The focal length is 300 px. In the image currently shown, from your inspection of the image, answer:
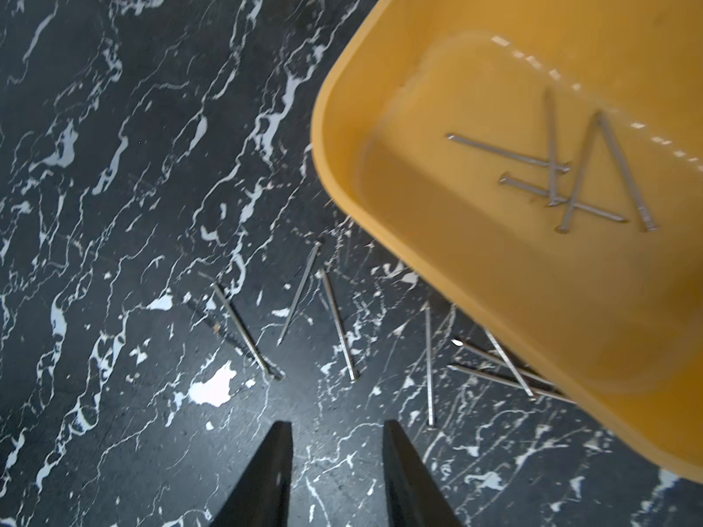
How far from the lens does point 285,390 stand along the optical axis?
20.6 centimetres

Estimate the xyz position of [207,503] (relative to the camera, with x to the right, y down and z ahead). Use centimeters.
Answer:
(-10.4, 16.2, 20.6)

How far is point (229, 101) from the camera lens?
0.234 meters

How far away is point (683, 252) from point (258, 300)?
26.3 cm

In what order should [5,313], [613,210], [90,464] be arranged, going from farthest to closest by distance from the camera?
[5,313]
[90,464]
[613,210]

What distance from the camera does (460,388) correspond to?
193mm

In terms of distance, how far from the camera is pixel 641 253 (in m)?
0.182

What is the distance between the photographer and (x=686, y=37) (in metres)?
0.147

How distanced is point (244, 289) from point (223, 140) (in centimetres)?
11.2

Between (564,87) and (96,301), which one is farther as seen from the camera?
(96,301)

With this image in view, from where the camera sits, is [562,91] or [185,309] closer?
[562,91]

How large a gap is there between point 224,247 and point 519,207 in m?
0.207

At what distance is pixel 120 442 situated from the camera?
21.9 centimetres

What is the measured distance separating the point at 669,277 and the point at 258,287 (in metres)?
0.254

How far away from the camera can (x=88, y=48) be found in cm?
25.6

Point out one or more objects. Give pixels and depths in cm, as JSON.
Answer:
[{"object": "storage box", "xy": [351, 114], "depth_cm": 17.8}, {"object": "worktop", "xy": [64, 229], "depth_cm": 24.3}]

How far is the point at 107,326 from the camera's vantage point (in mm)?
229

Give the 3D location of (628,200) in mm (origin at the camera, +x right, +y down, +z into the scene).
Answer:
(165, -35, 186)
